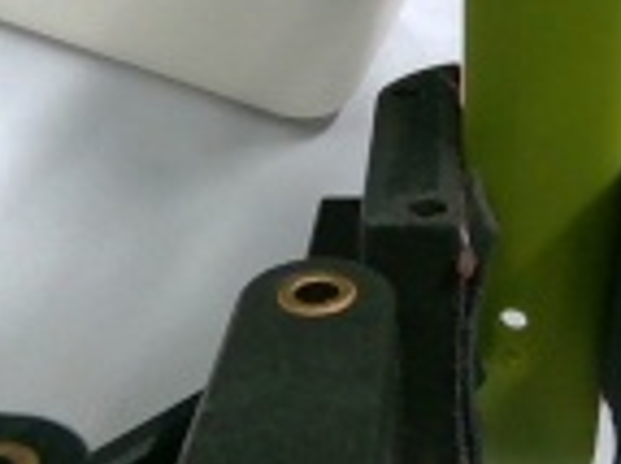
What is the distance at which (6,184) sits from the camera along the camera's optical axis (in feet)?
0.826

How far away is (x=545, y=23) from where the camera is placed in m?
0.078

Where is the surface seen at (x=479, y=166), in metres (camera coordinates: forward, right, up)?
(0.088, 0.016, 0.006)

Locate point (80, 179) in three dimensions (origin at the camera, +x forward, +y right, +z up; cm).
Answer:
(25.7, -5.9, 1.4)

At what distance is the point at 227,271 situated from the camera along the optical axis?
0.244 m

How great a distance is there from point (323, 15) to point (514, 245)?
17.1 cm

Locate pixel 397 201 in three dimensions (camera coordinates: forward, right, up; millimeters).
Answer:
(81, 8, 3)

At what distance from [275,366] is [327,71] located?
207 mm

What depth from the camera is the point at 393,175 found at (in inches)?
3.37

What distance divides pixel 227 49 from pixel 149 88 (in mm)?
31

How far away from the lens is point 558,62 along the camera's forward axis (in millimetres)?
80

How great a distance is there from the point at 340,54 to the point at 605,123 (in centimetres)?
18.5

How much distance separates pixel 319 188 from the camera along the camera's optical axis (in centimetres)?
26.8

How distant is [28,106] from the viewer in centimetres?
27.2

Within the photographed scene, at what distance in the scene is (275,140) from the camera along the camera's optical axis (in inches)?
10.96

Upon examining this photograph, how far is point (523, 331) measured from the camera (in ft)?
0.308
